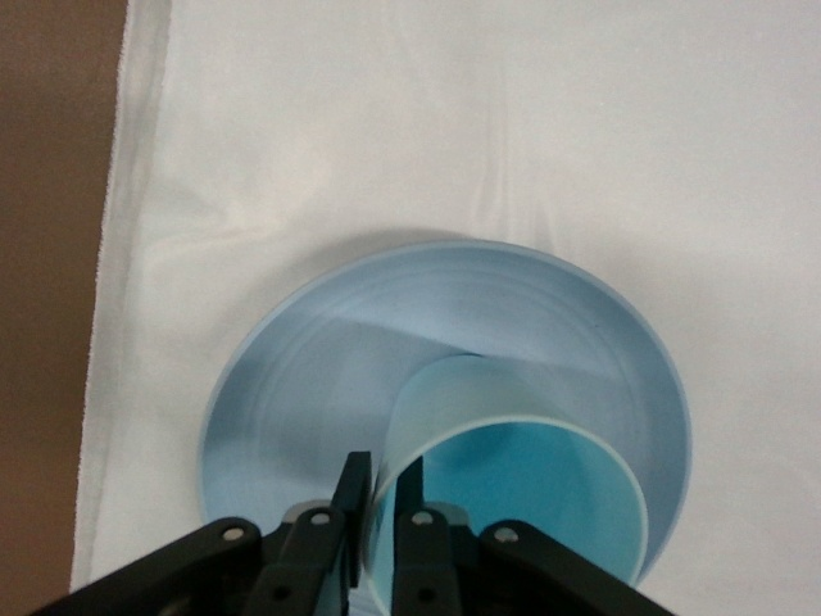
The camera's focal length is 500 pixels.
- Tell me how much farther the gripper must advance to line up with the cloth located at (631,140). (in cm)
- Something like 4.2 centimeters.
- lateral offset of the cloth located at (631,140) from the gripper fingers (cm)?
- Should be 9.6 centimeters to the right.
